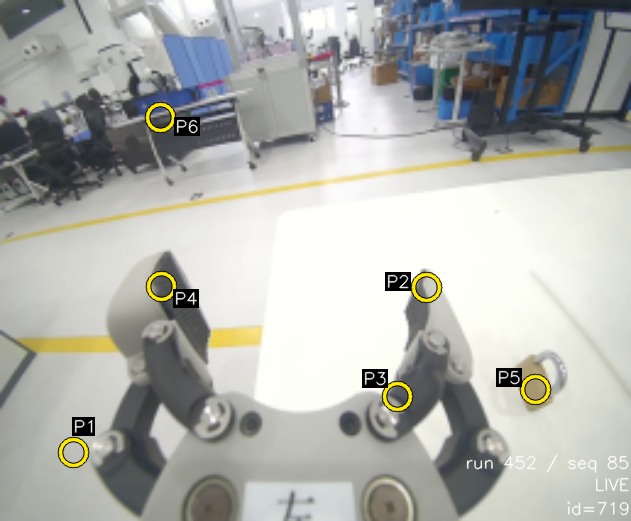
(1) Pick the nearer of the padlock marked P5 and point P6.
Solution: Measured from the camera, the closer of the padlock marked P5 and point P6 is the padlock marked P5.
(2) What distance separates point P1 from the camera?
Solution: The camera is separated from point P1 by 30.5 inches.
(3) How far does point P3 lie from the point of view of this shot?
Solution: The distance from the camera to point P3 is 2.7 inches.
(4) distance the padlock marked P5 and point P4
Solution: The real-world distance between the padlock marked P5 and point P4 is approximately 12.3 inches.
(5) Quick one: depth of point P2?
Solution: Point P2 is at a depth of 4.2 inches.
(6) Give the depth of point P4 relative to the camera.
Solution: Point P4 appears at a camera distance of 3.6 inches.
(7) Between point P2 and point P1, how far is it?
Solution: The segment joining point P1 and point P2 has a length of 52.8 inches.
